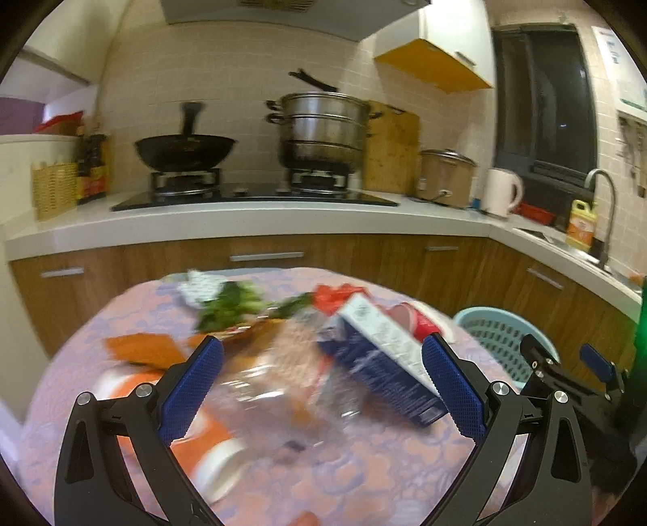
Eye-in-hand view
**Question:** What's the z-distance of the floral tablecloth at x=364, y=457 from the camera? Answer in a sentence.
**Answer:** That's 154 millimeters.

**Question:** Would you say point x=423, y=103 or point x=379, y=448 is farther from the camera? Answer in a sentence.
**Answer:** Point x=423, y=103 is the more distant one.

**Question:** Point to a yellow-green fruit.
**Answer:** I can't spot any yellow-green fruit.

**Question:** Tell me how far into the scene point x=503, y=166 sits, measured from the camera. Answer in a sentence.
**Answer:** That's 1103 millimeters.

